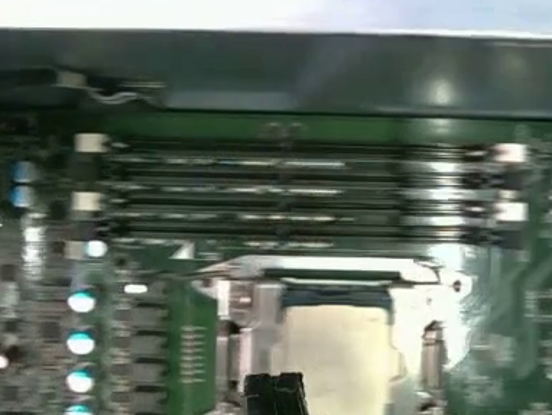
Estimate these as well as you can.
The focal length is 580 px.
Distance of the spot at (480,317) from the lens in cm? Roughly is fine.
Approximately 23 centimeters
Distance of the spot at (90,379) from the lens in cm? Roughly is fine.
Approximately 21 centimeters
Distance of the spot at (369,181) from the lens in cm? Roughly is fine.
Approximately 22 centimeters
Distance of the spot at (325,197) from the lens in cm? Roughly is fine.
Approximately 22 centimeters
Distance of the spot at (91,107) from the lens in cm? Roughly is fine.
Approximately 21 centimeters
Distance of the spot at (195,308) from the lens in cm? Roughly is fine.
Approximately 22 centimeters
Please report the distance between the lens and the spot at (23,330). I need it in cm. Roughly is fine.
Approximately 21 centimeters
